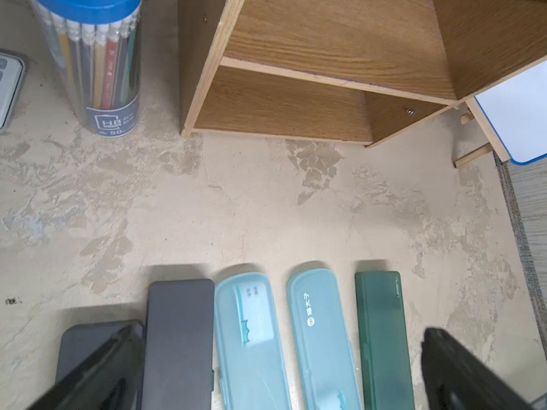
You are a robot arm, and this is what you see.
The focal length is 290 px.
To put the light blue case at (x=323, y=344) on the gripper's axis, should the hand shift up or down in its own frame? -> You'd move down.
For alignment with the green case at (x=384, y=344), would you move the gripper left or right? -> Right, I think.
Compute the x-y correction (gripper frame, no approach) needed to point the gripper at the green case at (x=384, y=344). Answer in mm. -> Move the gripper 137 mm to the right and 290 mm down.
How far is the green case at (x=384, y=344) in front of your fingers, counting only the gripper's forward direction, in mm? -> Looks like 201 mm.
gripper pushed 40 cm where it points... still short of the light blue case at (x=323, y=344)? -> Nope
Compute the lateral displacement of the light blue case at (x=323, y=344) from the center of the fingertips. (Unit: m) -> Best guess: 0.048 m to the right.
